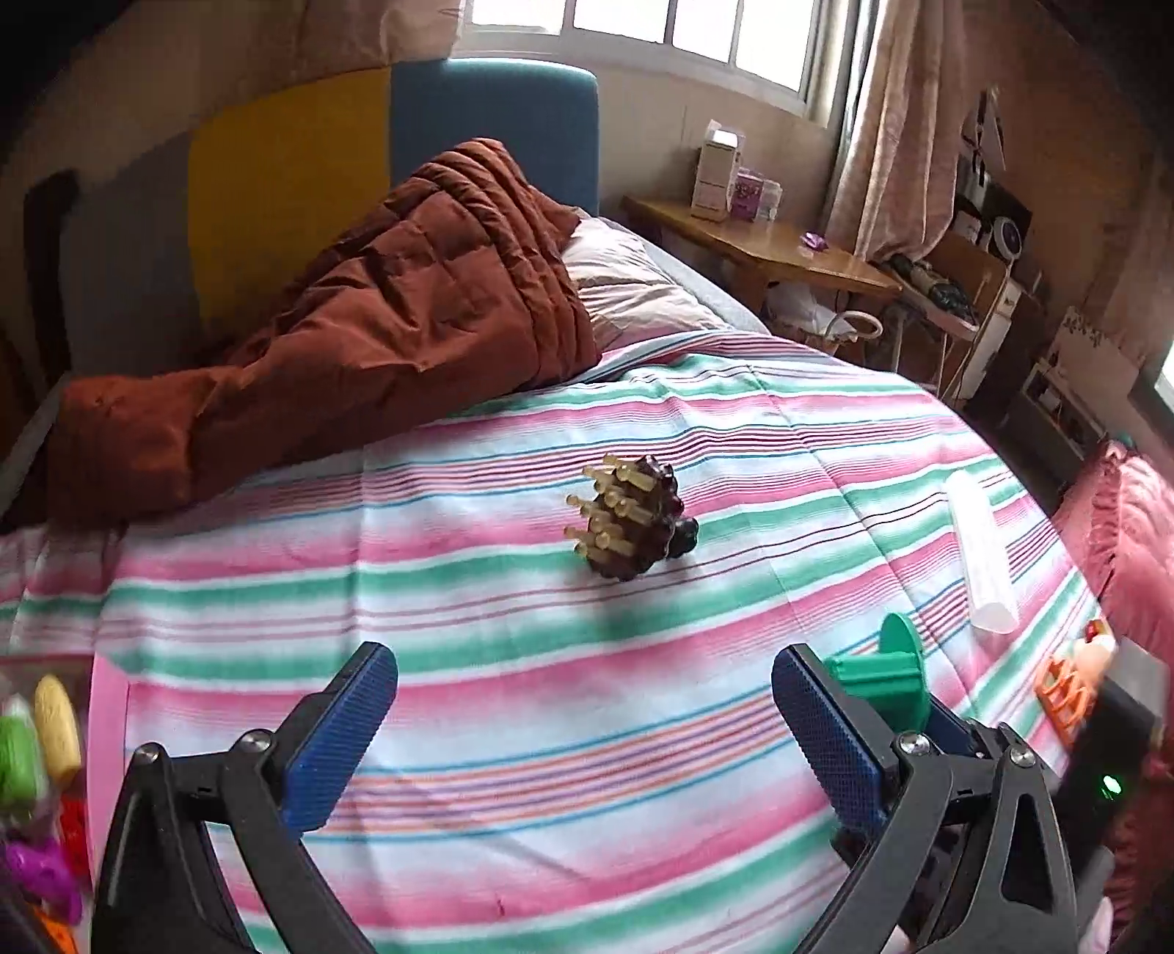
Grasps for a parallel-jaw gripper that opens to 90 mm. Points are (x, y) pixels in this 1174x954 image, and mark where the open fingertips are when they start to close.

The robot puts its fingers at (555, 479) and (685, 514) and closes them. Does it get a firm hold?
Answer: Yes

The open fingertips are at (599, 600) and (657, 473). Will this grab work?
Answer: Yes

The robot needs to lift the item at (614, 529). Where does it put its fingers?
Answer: [[564, 472], [686, 576]]

